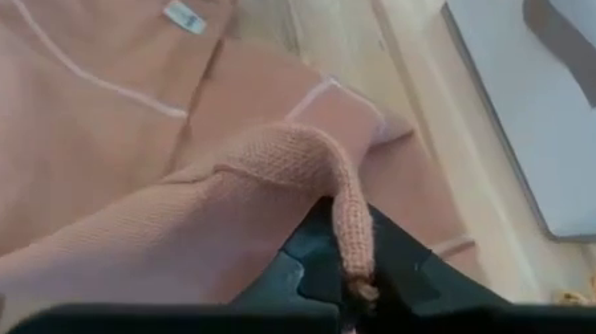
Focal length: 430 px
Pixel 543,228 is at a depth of 36.1 cm.
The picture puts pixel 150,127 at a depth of 27.5 cm.
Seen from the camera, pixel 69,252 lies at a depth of 16.0 cm.
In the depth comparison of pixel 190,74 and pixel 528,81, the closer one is pixel 190,74.
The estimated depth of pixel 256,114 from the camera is 29.8 cm.
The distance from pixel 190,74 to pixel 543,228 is 31.3 cm.
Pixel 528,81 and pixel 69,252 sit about 37.1 cm from each other.
